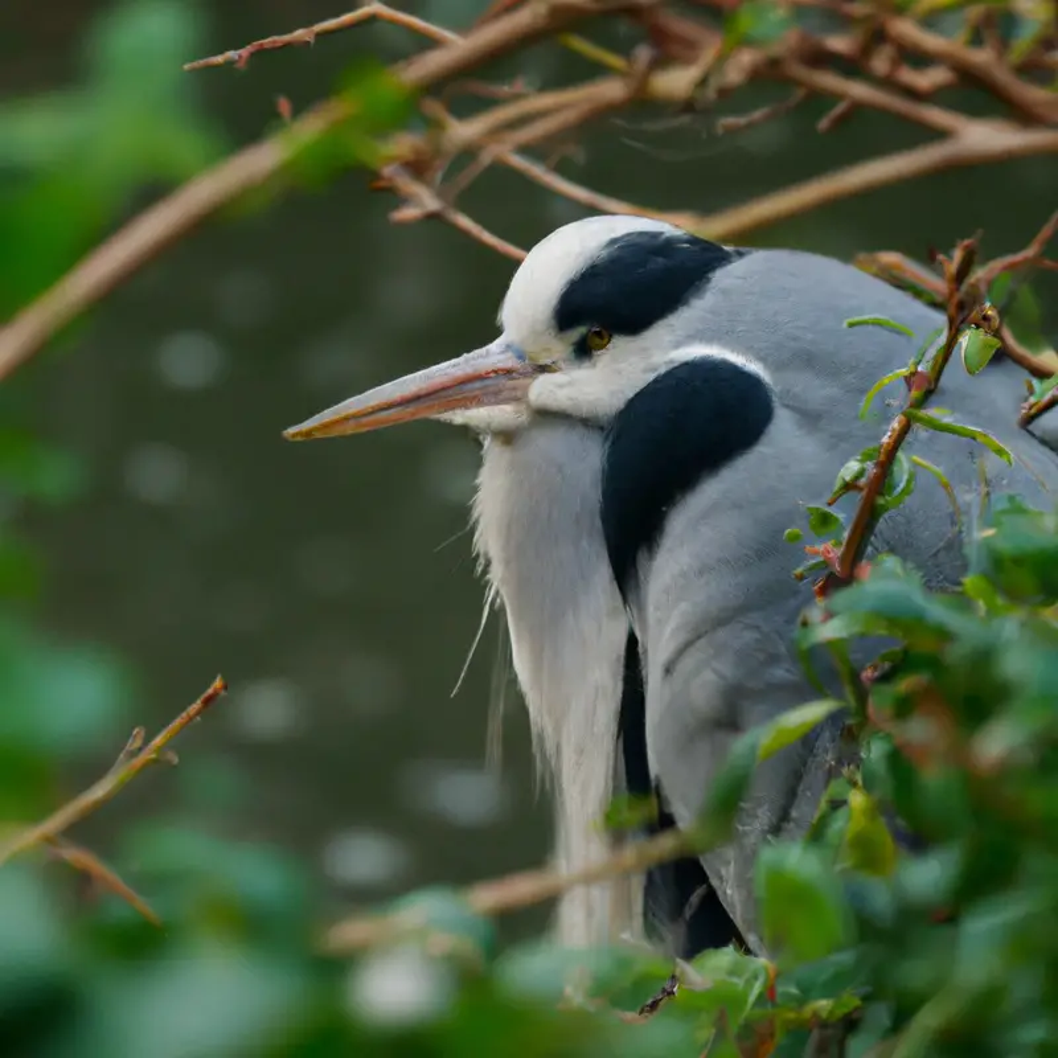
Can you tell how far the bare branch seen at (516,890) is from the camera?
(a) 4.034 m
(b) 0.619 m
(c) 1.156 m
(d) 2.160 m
(c)
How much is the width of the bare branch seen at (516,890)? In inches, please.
0.5 in.
